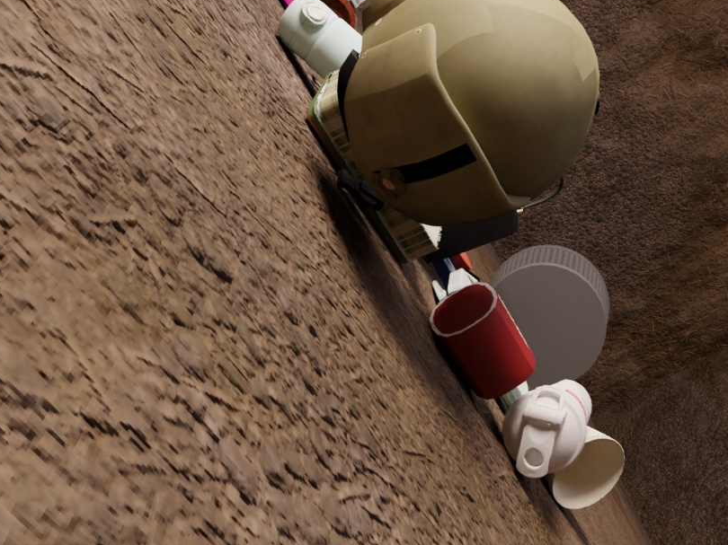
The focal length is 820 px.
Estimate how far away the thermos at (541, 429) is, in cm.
100.6
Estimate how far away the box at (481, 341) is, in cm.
106.5
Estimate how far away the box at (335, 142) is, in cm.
89.9
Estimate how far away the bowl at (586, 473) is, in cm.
113.2
